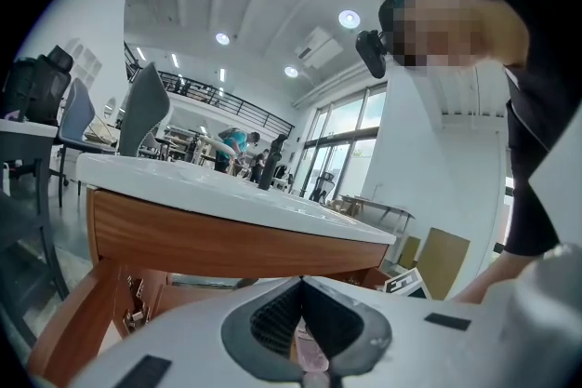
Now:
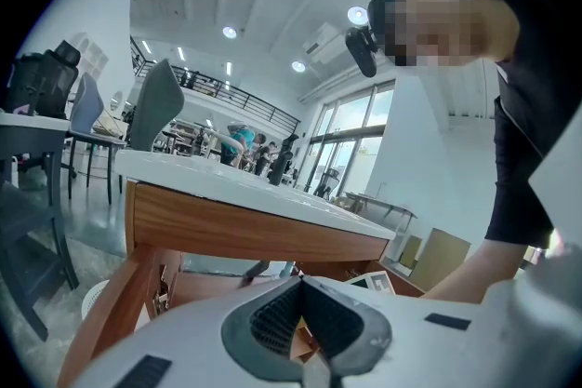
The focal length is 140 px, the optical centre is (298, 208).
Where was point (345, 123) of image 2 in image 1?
[339, 126]
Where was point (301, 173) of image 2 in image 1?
[296, 178]
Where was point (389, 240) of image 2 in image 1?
[388, 245]
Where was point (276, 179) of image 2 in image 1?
[265, 181]
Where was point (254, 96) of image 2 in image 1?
[247, 102]
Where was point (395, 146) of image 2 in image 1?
[390, 147]
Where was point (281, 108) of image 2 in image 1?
[275, 113]
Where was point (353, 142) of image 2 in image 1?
[347, 145]
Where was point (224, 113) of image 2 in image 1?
[218, 119]
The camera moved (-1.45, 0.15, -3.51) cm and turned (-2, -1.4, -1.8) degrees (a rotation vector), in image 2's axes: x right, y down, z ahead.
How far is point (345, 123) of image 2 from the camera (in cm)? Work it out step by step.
Same point in image 1: (339, 126)
Lens distortion: too large to triangulate
Estimated depth ≈ 406.0 cm
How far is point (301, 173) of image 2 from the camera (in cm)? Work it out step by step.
Same point in image 1: (296, 178)
Lens distortion: small
Corrected for the turn = (296, 178) rotated by (2, 1.4, 1.8) degrees = (300, 173)
Parallax in x = 300 - 301 = -1 px, too small to triangulate
Estimated depth ≈ 548.1 cm
